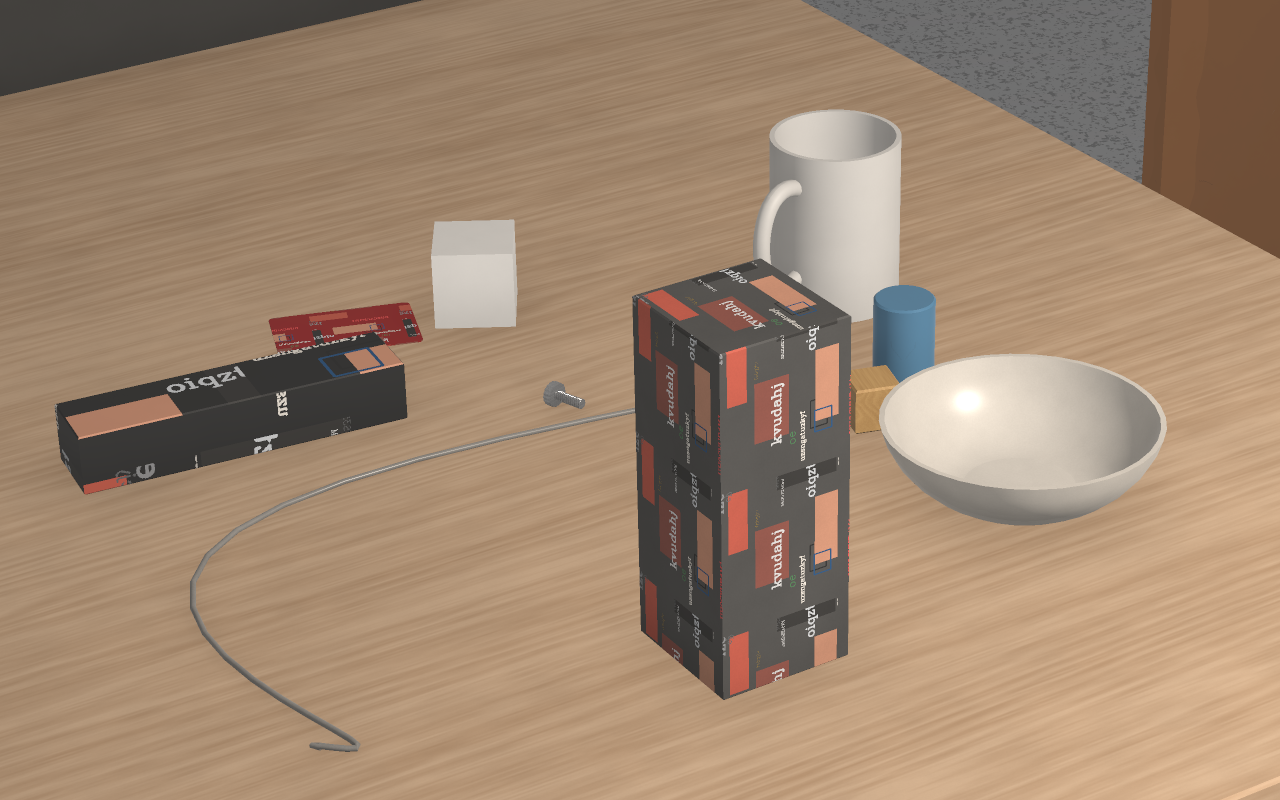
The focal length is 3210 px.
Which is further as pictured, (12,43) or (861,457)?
(12,43)

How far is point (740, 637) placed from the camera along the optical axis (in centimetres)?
154.5

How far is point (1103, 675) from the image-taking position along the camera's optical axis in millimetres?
1569

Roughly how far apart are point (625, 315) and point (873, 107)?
356 mm

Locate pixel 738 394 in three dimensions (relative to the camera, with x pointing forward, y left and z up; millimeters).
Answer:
(1483, -46, 3)

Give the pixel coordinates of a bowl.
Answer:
(1022, 436)

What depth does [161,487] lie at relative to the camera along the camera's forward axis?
5.760 ft

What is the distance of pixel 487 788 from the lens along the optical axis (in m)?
1.496

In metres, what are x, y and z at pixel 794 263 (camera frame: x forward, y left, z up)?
(1.905, -0.092, 0.081)

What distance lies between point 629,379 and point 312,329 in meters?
0.203

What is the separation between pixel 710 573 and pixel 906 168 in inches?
25.25

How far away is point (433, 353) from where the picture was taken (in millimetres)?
1891

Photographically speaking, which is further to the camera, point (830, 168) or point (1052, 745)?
point (830, 168)

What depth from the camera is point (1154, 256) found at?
198.5cm

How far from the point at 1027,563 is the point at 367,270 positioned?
1.712 ft

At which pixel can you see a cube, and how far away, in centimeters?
[474, 274], 190.3 centimeters

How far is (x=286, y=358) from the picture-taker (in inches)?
71.28

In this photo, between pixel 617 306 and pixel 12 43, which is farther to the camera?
pixel 12 43

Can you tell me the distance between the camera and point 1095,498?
1.658 m
